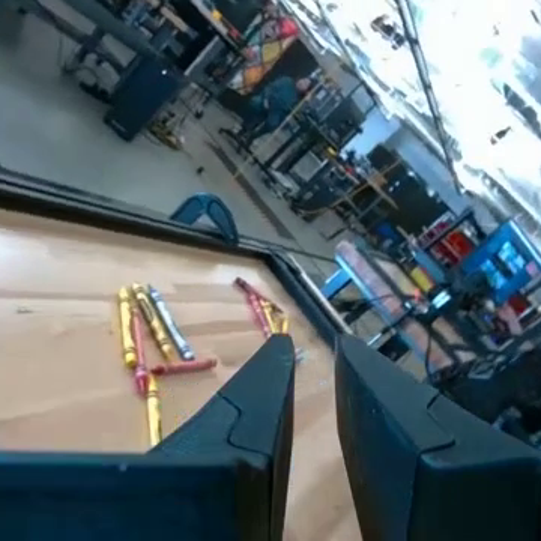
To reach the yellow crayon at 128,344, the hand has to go left.
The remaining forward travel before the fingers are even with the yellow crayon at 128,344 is 25.0cm.
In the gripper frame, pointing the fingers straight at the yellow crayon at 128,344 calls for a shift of 12.8cm to the left and 13.1cm down.
